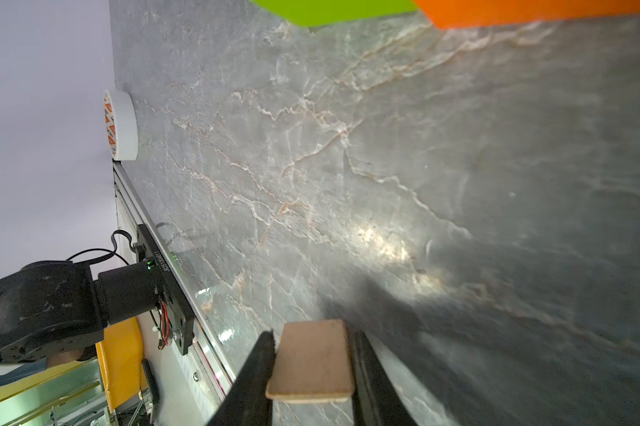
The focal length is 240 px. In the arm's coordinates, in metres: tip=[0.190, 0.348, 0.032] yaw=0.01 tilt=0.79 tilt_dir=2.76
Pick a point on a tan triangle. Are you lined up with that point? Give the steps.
Tan triangle: pixel (312, 362)
Spot straight below the gripper: (310, 348)
Gap right in the picture ≈ 0.009 m
Gap up in the picture ≈ 0.005 m (measured parallel to the ground, though from here the point appears below the landing spot)
Picture right, in the arm's axes = (cos(yaw), sin(yaw)) = (cos(0.01), sin(0.01)) = (1.000, 0.010)
Picture up, in the arm's axes = (-sin(yaw), cos(yaw)) = (-0.010, 1.000)
Move = gap right · picture right + gap up · picture up = 0.009 · (1.000, 0.010) + 0.005 · (-0.010, 1.000) = (0.009, 0.005) m
Target = tip + move = (0.190, 0.348) + (0.009, 0.005) = (0.199, 0.353) m
Distance to move = √(0.009² + 0.005²) = 0.010 m
Lined up (within 0.02 m)? 0.010 < 0.02, so yes
